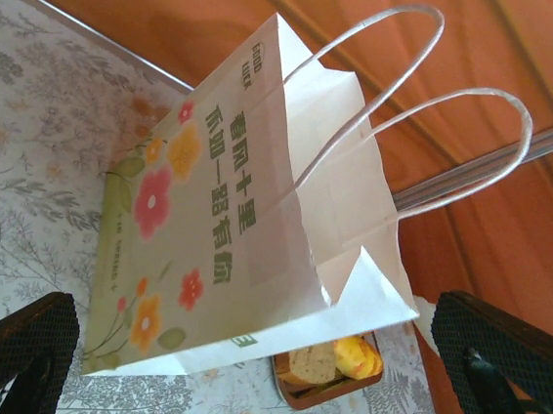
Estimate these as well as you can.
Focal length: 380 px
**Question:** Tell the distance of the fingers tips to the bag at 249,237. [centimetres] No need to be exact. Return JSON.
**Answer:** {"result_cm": 13}

